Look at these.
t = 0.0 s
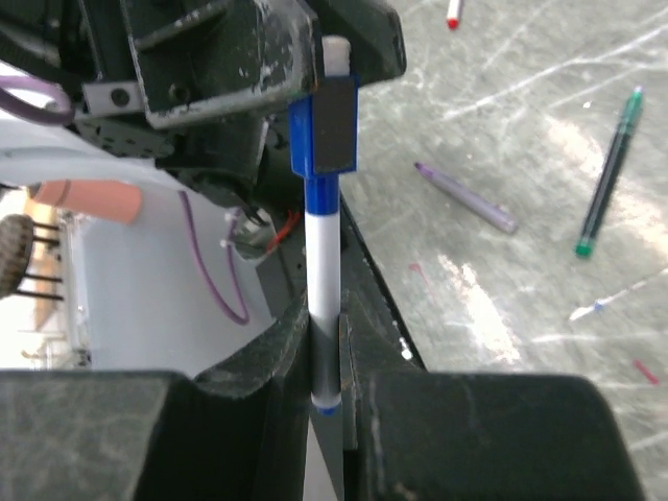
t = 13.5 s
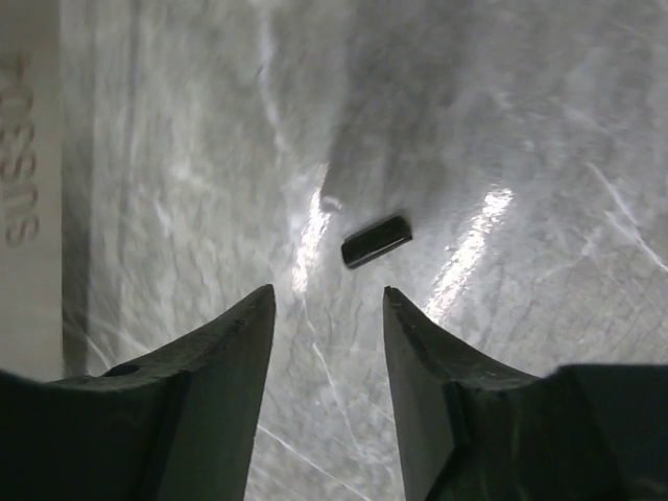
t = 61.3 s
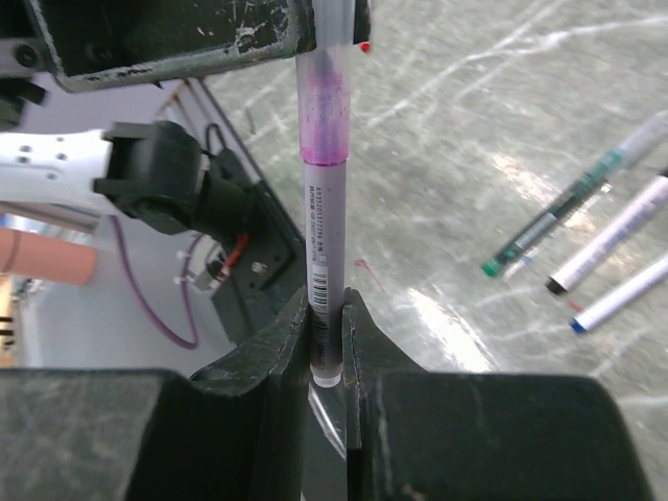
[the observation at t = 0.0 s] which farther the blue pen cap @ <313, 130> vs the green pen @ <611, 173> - the green pen
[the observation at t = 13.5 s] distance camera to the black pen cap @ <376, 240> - 7.0 inches
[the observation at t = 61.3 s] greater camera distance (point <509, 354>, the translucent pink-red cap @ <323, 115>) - point <509, 354>
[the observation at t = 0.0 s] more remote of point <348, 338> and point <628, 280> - point <628, 280>
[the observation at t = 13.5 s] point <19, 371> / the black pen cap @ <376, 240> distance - 6.5 inches
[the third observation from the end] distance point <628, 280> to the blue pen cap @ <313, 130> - 10.2 inches
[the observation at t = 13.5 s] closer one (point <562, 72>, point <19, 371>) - point <562, 72>
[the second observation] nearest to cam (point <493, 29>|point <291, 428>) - point <493, 29>
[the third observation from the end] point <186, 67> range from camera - 5.0 inches
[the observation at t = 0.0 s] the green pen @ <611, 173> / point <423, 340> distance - 7.1 inches
